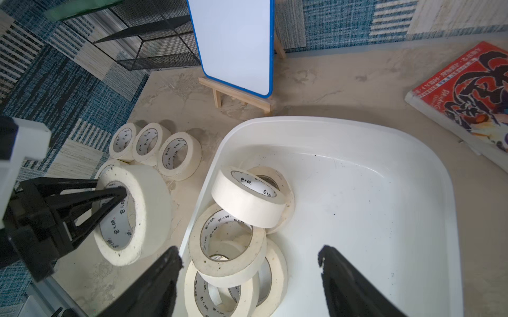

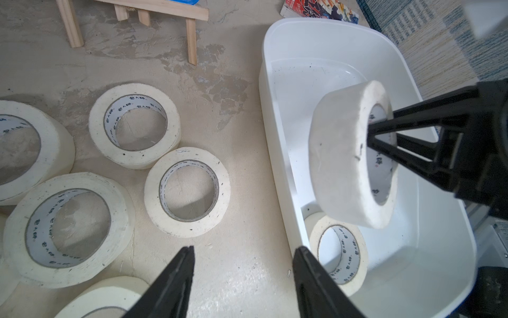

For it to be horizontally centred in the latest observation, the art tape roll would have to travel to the right.
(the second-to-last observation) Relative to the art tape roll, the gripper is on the right.
